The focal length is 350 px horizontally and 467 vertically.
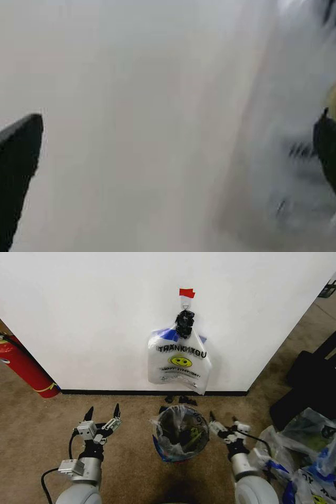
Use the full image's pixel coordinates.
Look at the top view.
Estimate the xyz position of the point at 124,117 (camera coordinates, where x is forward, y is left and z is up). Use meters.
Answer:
(0.478, 0.061, 0.009)

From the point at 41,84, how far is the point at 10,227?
0.382m

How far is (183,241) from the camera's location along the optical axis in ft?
1.813

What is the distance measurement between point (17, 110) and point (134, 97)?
6.45 inches

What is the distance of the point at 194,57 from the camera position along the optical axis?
0.455 metres

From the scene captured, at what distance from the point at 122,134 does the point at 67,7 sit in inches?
5.82

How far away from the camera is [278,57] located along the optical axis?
0.411 meters

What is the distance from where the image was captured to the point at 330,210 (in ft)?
1.617

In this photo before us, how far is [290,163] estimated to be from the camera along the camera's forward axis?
46.7 centimetres

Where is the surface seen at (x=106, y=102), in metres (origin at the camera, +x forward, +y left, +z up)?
(0.470, 0.083, 0.024)

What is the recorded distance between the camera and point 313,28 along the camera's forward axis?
0.407 meters

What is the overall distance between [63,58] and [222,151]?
242mm

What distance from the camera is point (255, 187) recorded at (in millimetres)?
465

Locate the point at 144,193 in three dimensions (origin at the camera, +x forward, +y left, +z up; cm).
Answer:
(52.0, 3.6, -7.6)

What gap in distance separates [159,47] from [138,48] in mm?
26

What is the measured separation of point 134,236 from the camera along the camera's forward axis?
1.790ft

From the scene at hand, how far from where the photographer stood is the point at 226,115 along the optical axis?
484 millimetres

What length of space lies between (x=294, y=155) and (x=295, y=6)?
0.150 meters
